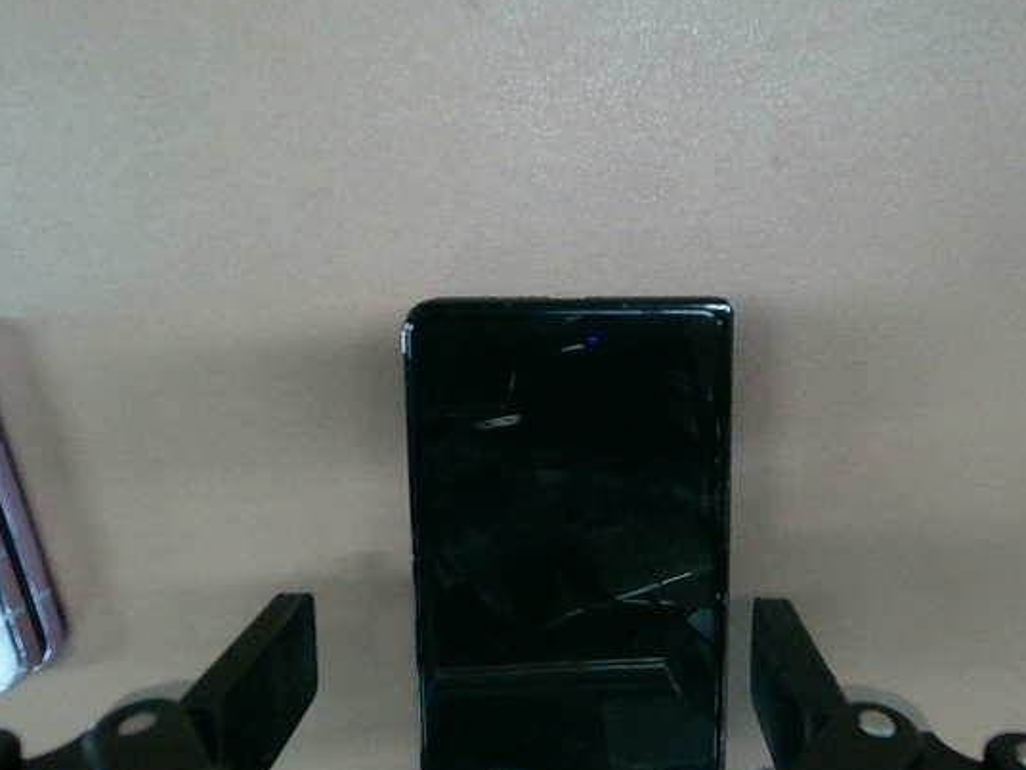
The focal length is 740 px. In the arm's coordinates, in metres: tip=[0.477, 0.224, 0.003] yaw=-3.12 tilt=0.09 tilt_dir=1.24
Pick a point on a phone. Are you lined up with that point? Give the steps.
Phone: pixel (570, 419)
Going straight down, the gripper lands at: (537, 609)
Gap right in the image ≈ 0.008 m
Gap up in the image ≈ 0.044 m
Image right, in the arm's axes = (cos(yaw), sin(yaw)) = (cos(-3.12), sin(-3.12)) = (-1.000, -0.022)
Image up, in the arm's axes = (-sin(yaw), cos(yaw)) = (0.022, -1.000)
Move = gap right · image right + gap up · image up = 0.008 · (-1.000, -0.022) + 0.044 · (0.022, -1.000) = (-0.007, -0.044) m
New position = tip + move = (0.477, 0.224) + (-0.007, -0.044) = (0.470, 0.180) m
Length of the move = √((-0.007)² + (-0.044)²) = 0.045 m
Lined up (within 0.02 m)? 0.045 ≥ 0.02, so no
